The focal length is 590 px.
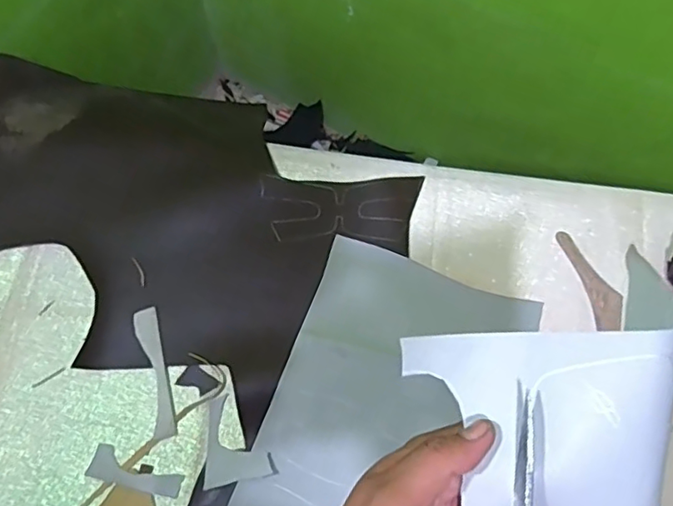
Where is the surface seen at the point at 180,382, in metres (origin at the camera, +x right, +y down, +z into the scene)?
(-0.189, 0.156, 0.703)

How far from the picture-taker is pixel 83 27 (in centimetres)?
112.0

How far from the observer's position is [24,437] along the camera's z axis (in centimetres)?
68.2

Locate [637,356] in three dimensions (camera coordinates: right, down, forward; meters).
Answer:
(0.146, 0.050, 0.292)

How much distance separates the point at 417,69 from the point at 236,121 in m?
0.596

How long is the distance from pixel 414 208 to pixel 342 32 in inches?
25.51

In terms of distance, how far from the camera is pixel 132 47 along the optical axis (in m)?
1.285

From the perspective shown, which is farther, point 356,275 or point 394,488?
point 356,275

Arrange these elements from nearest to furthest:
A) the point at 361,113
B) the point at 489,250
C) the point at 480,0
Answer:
the point at 489,250 → the point at 480,0 → the point at 361,113

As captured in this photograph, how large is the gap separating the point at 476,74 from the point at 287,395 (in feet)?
2.723

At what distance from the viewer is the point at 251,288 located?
0.740 m

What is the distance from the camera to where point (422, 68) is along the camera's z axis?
1.284 metres

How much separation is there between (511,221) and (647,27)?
16.17 inches

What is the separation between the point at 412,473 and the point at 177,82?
54.93 inches

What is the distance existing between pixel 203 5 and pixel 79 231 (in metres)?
0.833

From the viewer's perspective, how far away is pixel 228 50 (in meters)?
1.513

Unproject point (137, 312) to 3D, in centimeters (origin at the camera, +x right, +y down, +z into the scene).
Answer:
(-24.9, 7.4, 72.4)

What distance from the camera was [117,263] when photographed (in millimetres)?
739

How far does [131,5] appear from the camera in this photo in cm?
120.1

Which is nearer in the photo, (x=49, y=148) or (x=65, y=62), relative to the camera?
(x=49, y=148)

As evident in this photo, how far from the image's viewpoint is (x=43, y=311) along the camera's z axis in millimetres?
727

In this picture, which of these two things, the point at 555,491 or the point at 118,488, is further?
the point at 118,488

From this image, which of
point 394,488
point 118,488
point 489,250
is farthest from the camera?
point 489,250
